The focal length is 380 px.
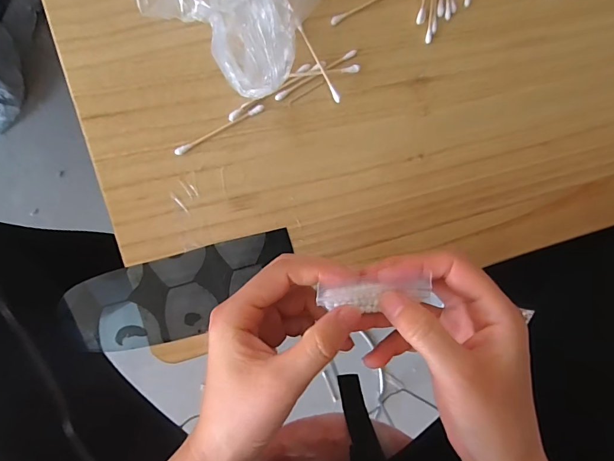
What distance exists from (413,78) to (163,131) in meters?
0.195

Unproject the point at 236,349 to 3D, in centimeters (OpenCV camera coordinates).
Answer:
(-3.9, 6.5, 20.8)

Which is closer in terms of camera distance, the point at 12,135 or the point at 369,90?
the point at 369,90

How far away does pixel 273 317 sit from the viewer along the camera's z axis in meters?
0.250

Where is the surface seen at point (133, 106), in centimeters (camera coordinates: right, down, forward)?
(-12.7, -9.1, 27.9)

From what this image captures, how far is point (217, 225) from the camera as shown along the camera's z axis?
286 mm

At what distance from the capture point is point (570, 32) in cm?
30.5

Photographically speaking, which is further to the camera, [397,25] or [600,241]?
[600,241]

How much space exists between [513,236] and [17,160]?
0.879 meters

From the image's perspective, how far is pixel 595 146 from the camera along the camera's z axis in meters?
0.310

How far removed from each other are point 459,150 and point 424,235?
7.5 centimetres

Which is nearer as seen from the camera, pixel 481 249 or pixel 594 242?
pixel 481 249

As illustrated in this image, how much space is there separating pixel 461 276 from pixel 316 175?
0.134 meters

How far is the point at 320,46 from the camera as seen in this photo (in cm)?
28.3

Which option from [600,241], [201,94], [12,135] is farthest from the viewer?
[12,135]

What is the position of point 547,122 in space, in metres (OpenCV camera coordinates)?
(0.201, -0.090, 0.307)

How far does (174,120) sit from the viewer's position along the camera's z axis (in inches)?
11.04

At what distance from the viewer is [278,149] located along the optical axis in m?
0.289

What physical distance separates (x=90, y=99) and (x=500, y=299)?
0.303 metres

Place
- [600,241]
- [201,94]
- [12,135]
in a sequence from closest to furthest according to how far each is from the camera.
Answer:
[201,94]
[600,241]
[12,135]

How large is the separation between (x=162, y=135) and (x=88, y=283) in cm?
12.1

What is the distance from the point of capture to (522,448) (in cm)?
19.0

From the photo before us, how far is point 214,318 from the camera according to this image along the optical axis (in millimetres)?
221
